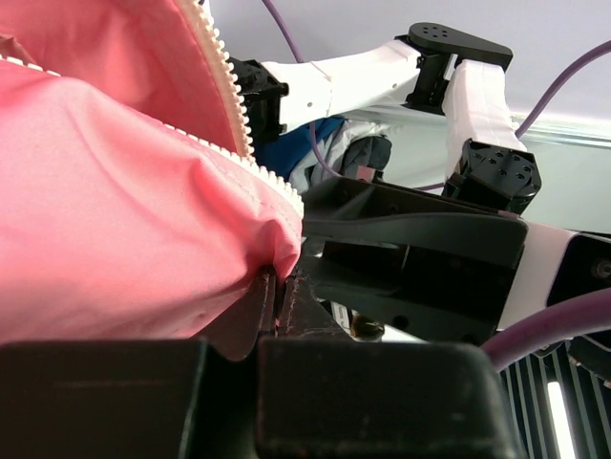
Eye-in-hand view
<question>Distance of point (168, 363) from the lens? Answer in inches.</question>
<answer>1.4 inches, roughly.</answer>
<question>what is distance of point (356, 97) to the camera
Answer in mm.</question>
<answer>Close to 434 millimeters.</answer>
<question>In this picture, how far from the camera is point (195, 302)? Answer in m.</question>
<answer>Close to 0.126 meters.</answer>
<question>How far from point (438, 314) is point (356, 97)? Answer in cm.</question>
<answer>About 32.1 centimeters.</answer>
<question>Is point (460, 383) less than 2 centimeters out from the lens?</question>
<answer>No</answer>
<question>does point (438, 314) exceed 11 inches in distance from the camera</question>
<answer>No</answer>
